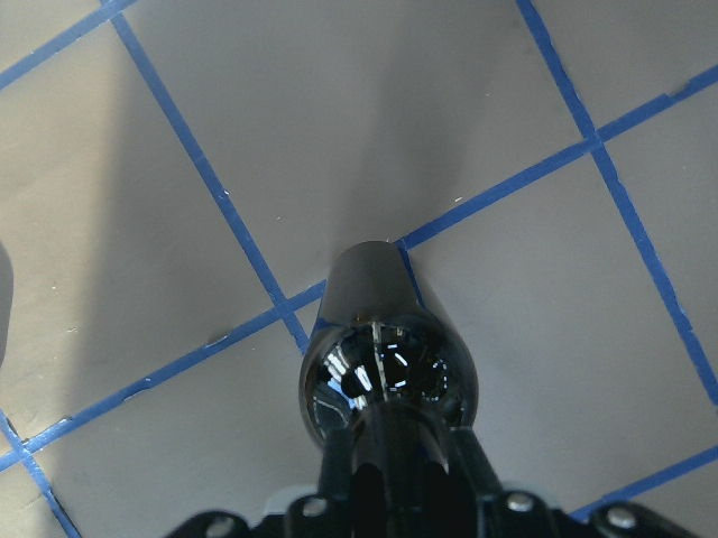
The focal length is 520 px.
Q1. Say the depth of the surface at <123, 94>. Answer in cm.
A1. 36.1

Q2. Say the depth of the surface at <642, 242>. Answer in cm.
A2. 35.2

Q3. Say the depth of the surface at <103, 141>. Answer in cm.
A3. 36.6

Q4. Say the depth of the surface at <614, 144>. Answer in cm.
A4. 34.5

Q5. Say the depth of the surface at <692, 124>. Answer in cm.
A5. 34.0

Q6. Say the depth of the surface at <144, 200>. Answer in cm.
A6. 37.0

